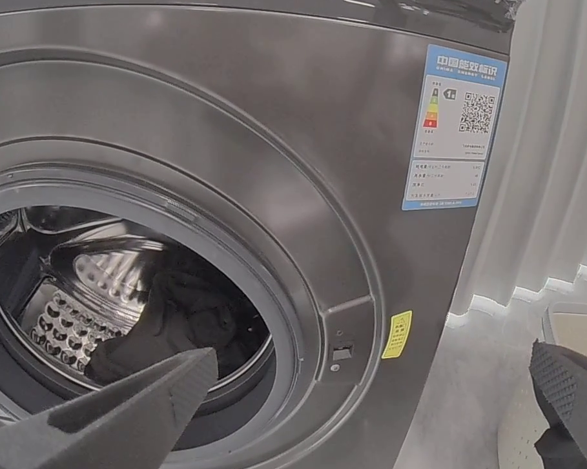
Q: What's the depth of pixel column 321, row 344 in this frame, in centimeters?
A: 28
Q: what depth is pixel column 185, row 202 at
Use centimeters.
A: 20
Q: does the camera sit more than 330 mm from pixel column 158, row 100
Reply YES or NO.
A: NO
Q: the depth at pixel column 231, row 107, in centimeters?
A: 17
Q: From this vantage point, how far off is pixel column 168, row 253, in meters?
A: 0.55
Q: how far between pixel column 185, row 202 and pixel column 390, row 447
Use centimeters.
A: 39
